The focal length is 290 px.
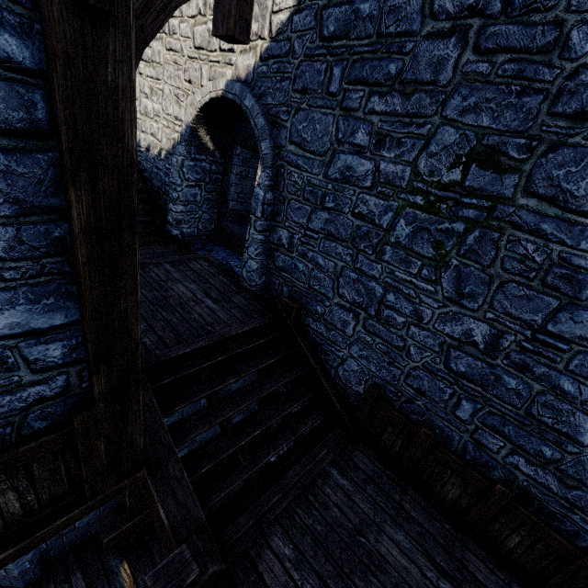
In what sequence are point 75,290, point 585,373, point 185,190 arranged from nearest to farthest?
point 75,290 < point 585,373 < point 185,190

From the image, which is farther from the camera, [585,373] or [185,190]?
[185,190]

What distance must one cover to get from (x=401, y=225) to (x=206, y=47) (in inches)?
220

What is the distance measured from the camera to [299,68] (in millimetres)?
4621

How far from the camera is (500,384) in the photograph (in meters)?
3.62

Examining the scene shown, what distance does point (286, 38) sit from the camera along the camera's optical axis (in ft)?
15.4

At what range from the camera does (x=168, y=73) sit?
708 centimetres

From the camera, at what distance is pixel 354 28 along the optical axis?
12.9ft

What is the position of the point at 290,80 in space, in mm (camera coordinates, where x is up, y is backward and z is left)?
(3474, -4781, 52)

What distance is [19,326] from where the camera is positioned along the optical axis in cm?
176

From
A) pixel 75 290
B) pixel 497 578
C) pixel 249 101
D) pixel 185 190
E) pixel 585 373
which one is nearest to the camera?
pixel 75 290

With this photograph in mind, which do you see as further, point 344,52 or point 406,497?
point 406,497

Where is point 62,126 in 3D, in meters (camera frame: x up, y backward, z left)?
(0.79, -1.39, 1.10)

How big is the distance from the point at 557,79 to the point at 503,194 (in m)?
1.05

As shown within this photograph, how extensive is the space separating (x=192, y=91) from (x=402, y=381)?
739 centimetres

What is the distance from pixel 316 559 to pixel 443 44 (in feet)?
20.1

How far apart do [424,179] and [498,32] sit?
1.48 m

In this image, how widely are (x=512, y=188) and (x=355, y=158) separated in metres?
2.03

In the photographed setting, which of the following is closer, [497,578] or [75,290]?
[75,290]

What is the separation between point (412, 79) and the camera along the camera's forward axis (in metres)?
3.59

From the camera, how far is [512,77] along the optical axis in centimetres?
299

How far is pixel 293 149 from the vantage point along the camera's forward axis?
5023mm

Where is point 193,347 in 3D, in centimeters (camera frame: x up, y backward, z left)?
(-82, -448, 153)
